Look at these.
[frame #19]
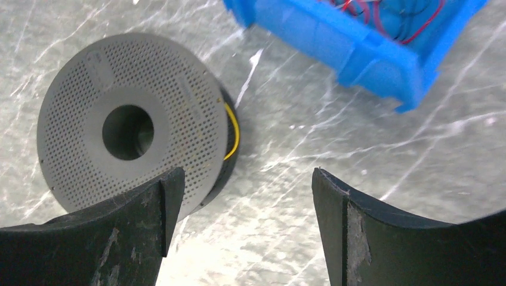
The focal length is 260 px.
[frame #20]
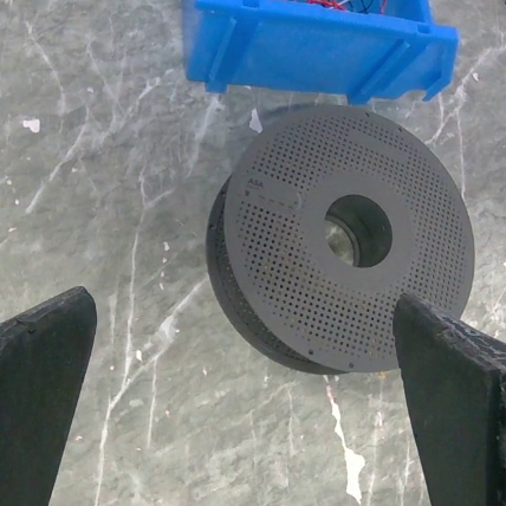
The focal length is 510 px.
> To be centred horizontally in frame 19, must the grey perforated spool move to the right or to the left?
right
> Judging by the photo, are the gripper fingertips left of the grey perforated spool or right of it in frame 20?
left
